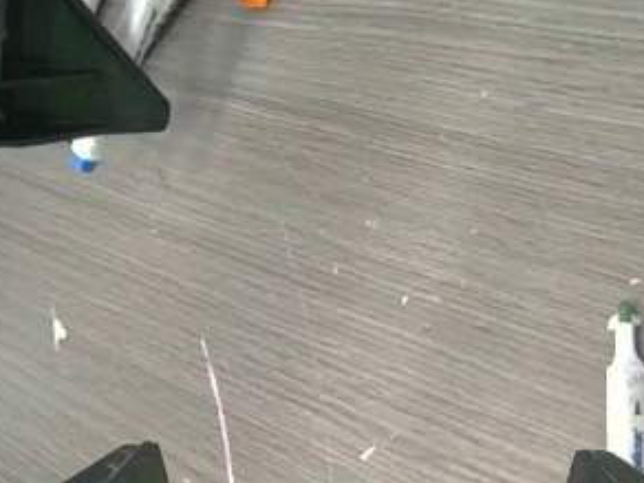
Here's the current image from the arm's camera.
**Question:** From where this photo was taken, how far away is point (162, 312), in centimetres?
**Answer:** ~42.3 cm.

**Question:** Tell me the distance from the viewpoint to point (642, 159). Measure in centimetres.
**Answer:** ~30.2 cm.

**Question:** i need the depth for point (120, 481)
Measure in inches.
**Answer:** ~5.0 in.

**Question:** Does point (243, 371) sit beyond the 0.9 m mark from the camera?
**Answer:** No.

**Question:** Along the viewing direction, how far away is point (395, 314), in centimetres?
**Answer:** ~34.8 cm.

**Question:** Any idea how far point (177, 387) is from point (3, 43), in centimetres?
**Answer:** ~15.5 cm.

